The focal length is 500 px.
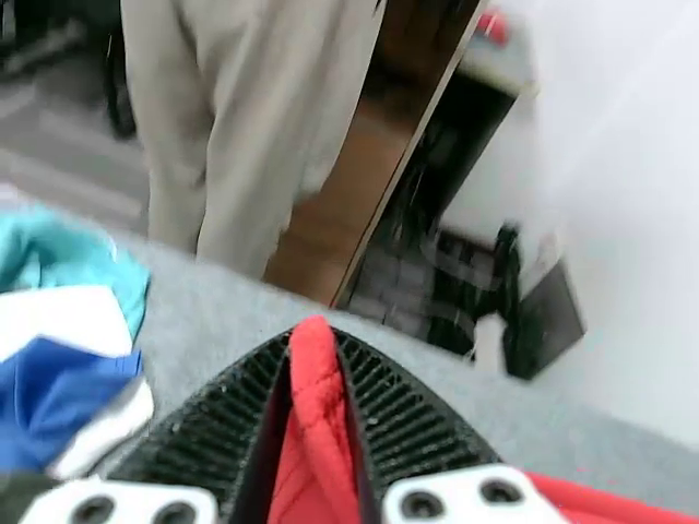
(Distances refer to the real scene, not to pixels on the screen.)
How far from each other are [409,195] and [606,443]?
130.5 centimetres

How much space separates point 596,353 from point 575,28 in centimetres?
91.0

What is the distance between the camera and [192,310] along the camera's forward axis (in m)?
0.516

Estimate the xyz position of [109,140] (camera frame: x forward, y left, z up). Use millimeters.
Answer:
(1623, 739, 377)

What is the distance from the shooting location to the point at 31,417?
378mm

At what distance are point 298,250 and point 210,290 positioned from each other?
2.185ft

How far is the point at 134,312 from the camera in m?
0.486

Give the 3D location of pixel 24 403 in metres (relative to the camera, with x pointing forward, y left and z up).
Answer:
(0.377, 0.237, -0.112)

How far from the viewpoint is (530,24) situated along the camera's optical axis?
4.913 feet

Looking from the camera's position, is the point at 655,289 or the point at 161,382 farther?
the point at 655,289

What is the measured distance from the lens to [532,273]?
5.027 ft

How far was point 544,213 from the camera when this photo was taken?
1552 millimetres

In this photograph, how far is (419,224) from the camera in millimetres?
1897

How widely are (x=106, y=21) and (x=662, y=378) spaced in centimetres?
164.7

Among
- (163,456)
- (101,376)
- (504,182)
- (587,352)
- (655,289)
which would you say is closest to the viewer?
(163,456)

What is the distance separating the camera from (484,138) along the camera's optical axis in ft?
5.001

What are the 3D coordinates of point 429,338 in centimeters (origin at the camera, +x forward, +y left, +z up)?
(146.5, -27.4, -24.4)

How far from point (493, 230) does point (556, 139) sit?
39.5 cm

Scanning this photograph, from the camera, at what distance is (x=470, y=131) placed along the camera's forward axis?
1.532 metres

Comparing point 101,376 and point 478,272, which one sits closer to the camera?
point 101,376

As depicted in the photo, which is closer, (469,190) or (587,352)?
(587,352)

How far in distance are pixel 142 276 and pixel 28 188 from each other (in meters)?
1.104

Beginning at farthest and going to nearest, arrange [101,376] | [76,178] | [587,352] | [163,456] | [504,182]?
[504,182], [76,178], [587,352], [101,376], [163,456]
